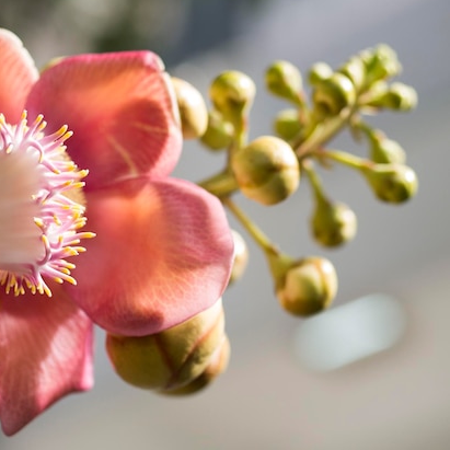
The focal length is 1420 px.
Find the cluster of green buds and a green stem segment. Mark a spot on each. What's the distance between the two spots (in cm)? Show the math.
Cluster of green buds: pixel (302, 157), depth ≈ 37.5 cm
Green stem segment: pixel (264, 244), depth ≈ 38.5 cm
Gap in the image plane ≈ 2.5 cm
Depth gap = 38.5 − 37.5 = 1.0 cm
Distance = √(gap in the image plane² + depth gap²) = √(2.5² + 1.0²) = 2.7 cm
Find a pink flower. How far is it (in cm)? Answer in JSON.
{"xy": [21, 207], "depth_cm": 31.7}
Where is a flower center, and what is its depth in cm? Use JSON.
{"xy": [12, 206], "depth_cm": 31.7}
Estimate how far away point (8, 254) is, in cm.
31.2
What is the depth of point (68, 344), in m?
0.328
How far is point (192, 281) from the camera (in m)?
0.314
